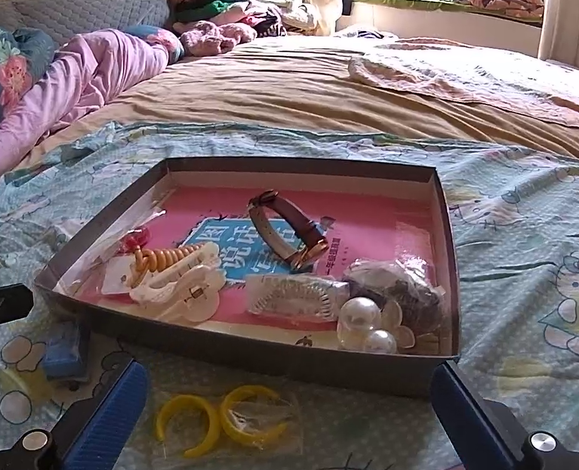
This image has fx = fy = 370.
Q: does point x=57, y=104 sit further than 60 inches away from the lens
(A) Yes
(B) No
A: B
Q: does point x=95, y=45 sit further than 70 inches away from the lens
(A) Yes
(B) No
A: B
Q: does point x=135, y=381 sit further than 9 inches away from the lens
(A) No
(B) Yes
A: A
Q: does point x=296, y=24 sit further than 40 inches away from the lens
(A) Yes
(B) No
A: A
